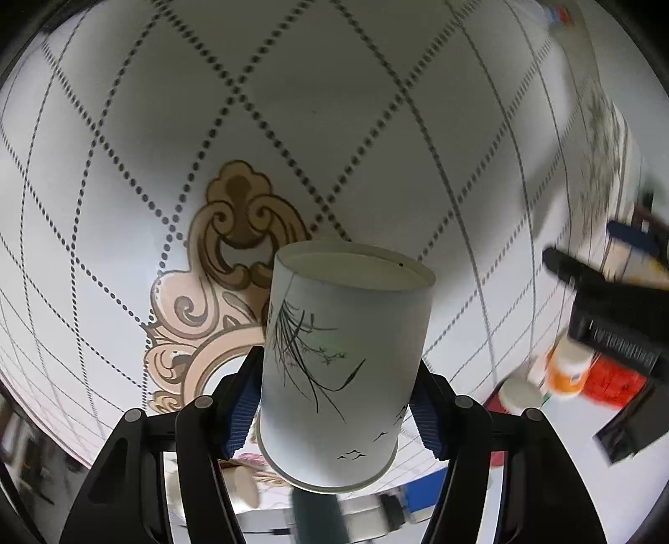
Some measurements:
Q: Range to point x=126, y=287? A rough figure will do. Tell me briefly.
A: Roughly 10cm.
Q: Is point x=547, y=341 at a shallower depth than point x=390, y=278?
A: no
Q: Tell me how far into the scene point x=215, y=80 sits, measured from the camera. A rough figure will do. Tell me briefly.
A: I'd estimate 7cm.
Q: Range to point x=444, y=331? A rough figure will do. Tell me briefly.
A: About 16cm from the camera.
